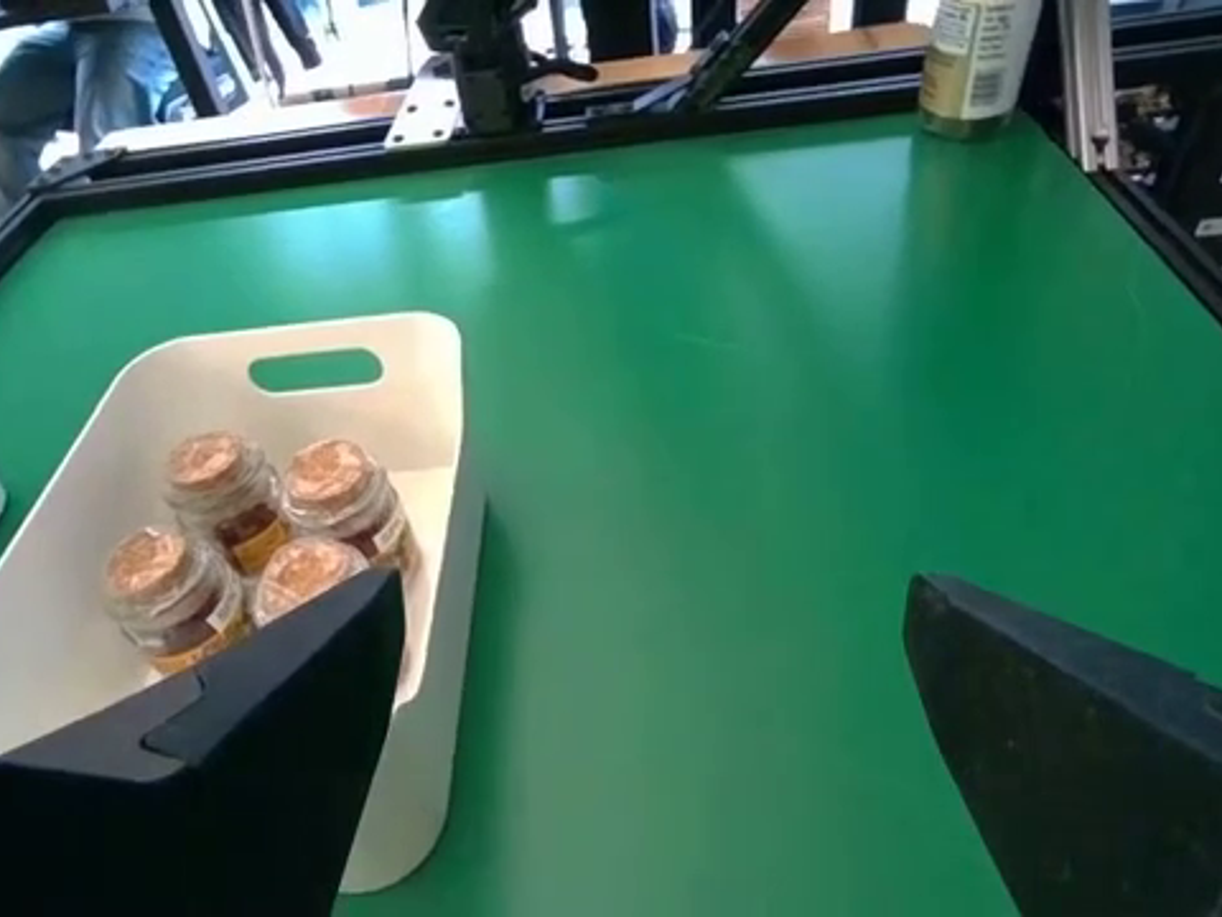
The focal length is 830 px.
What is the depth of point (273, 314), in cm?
50.0
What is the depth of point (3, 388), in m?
0.486
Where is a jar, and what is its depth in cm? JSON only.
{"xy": [171, 576], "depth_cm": 27.1}
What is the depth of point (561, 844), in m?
0.253
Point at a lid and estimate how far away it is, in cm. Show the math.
Pixel: (329, 469)
Edge pixels: (286, 473), (372, 473)
Apparent size = 372 - 286 = 86 px
Actual size ≈ 3.1 cm
Distance = focal length * actual size / apparent size = 830 * 3.1 / 86 = 29.9 cm
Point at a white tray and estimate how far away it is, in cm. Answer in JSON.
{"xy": [39, 663], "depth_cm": 26.6}
